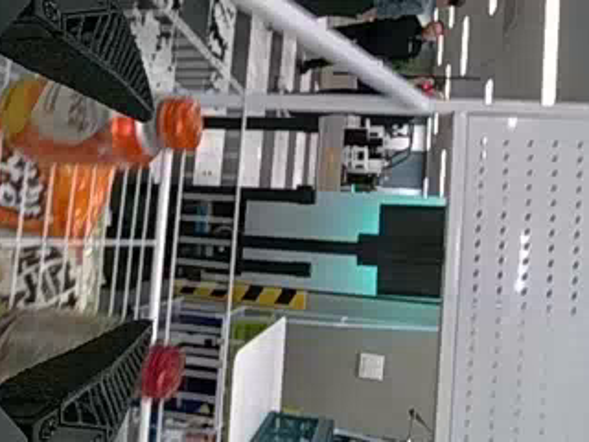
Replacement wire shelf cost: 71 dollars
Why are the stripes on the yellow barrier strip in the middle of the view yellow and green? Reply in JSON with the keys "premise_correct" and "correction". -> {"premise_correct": false, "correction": "The stripes are yellow and black, not yellow and green."}
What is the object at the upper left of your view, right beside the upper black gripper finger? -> It is a bottle of orange drink.
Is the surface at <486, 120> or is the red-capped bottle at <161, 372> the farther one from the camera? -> the surface at <486, 120>
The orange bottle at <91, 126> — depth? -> 26.5 centimeters
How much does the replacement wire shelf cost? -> 71 dollars
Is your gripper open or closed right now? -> It's open.
